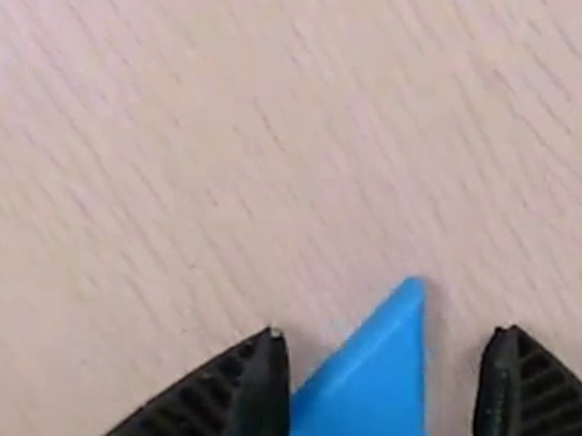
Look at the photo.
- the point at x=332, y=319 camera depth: 125 mm
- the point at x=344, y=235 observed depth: 122 mm
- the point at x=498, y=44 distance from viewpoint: 117 mm
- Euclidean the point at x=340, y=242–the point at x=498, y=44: 38 mm
